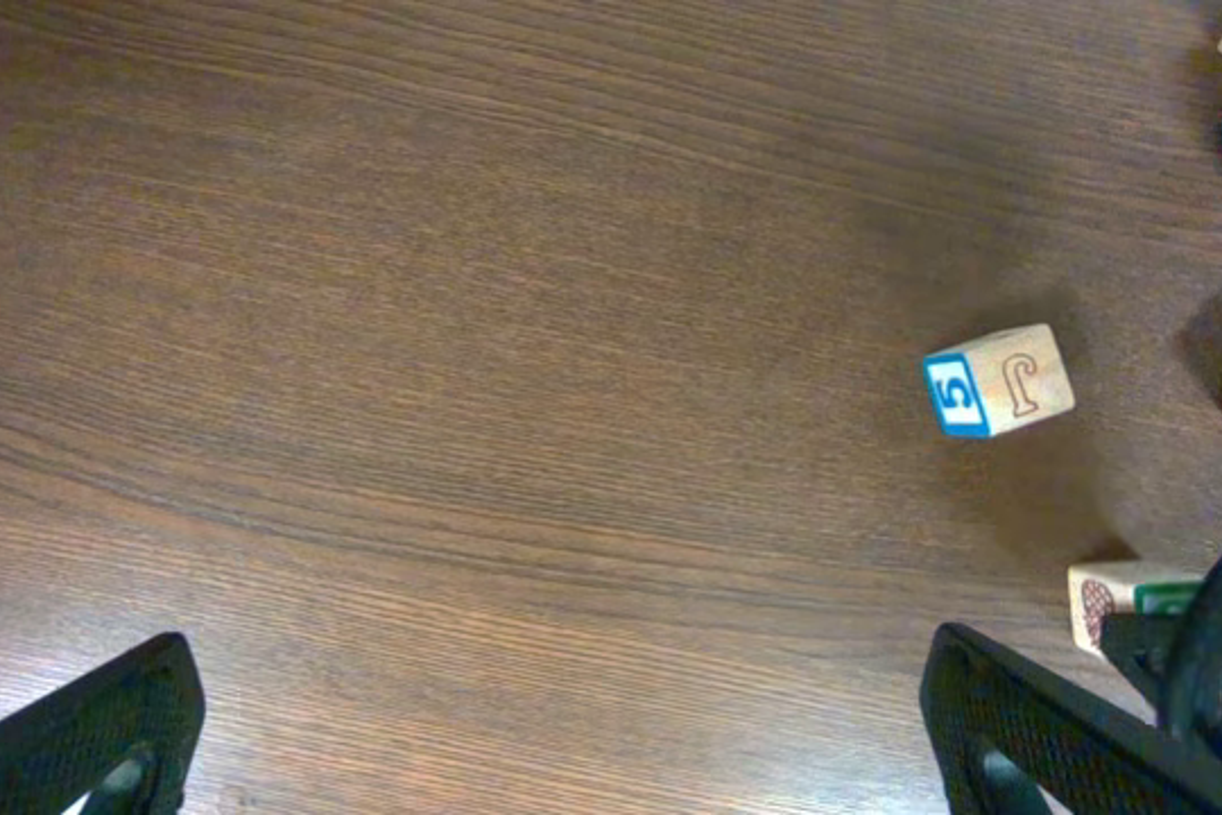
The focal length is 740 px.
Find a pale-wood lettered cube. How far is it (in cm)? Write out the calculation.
Position in the image: (1001, 388)
Opposite edges: (984, 339), (1013, 429)
Apparent size = √((1013 - 984)² + (429 - 339)²) = 95 px
True size ≈ 3.1 cm
Distance from the camera = focal length · true size / apparent size = 740 · 3.1 / 95 = 24.1 cm
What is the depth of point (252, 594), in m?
0.264
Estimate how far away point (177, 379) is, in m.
0.266
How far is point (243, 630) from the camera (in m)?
0.264
